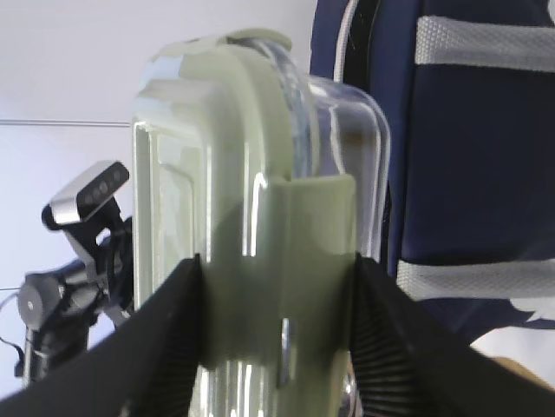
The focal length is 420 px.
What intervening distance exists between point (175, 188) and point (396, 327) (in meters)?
0.073

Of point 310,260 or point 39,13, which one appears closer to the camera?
point 310,260

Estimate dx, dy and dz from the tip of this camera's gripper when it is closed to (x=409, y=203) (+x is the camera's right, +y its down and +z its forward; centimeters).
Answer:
(5.8, -2.1, 6.4)

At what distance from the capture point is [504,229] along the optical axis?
0.617 ft

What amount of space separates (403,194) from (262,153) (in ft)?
0.363

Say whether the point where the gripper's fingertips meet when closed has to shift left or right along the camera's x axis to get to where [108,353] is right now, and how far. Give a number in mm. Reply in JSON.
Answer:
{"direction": "left", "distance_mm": 28}

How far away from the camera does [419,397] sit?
0.208ft

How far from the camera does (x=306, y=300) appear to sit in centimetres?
9.7

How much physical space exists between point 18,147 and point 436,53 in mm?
768

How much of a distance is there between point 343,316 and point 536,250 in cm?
13.2

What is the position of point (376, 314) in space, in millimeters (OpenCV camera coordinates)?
(20, 25, 89)

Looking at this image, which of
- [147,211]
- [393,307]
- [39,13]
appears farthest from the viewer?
[39,13]

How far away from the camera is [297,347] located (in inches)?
3.83

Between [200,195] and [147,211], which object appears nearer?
[200,195]

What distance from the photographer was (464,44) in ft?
0.545

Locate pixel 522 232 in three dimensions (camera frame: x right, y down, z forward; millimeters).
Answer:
(107, 17, 189)

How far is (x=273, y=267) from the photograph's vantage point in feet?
0.309

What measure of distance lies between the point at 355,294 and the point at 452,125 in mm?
104

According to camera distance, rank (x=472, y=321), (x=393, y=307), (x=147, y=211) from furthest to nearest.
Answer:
(x=472, y=321) → (x=147, y=211) → (x=393, y=307)

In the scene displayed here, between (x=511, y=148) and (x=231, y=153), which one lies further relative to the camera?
(x=511, y=148)

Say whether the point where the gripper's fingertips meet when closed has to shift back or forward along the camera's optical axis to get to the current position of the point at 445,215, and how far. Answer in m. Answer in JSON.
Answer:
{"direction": "forward", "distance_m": 0.065}

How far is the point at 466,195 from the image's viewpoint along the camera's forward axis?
183 millimetres

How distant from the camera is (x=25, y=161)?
0.747 meters

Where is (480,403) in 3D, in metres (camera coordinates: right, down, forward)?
(0.027, 0.028, 0.057)

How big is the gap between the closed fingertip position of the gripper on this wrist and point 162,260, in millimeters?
42

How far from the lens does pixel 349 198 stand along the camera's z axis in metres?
0.101
